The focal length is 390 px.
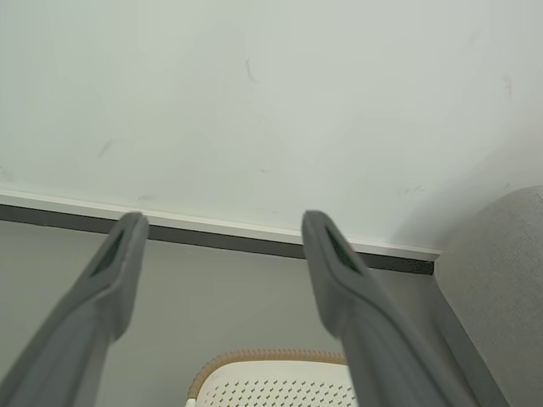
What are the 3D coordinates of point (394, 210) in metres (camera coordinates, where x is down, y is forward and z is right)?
(0.013, 0.812, 0.242)

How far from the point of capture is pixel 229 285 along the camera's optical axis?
724 millimetres

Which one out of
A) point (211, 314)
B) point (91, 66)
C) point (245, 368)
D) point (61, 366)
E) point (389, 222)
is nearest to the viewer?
point (61, 366)

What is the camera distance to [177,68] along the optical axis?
562mm

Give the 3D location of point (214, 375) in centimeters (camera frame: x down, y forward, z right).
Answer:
(19.2, 42.7, -6.3)

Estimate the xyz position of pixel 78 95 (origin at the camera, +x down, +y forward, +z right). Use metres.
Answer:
(-0.169, 0.557, -0.299)

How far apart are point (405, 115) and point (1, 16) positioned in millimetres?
641

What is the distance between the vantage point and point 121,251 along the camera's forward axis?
0.298ft

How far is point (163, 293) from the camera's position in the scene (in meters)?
0.660

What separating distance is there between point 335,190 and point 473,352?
34.2cm

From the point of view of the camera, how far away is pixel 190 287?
691mm

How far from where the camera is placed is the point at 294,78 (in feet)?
1.985

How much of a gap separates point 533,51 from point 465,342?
1.565 ft

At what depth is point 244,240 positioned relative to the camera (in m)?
0.797

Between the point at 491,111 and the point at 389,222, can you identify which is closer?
the point at 491,111

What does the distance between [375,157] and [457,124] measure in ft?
0.478

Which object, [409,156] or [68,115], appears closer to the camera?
[68,115]

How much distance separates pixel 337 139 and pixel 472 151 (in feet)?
0.844

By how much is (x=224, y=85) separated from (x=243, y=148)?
4.73 inches

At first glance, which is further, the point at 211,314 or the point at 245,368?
the point at 211,314

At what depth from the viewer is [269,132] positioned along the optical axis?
655 mm

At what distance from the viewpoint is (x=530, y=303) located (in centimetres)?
57.4

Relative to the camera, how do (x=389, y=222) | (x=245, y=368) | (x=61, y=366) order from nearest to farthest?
(x=61, y=366)
(x=245, y=368)
(x=389, y=222)
